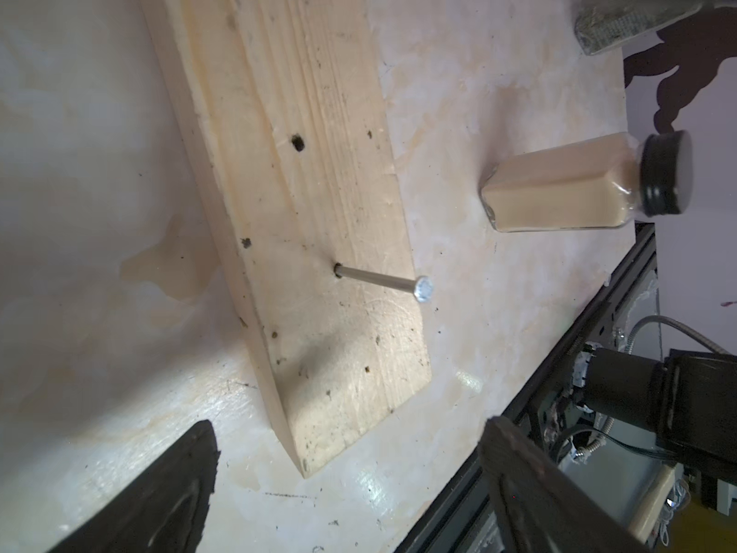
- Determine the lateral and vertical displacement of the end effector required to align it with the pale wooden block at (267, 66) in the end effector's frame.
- Adjust 2.7 cm left and 9.7 cm up.
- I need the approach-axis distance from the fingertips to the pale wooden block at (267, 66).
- Roughly 6.0 cm ahead of the tips.
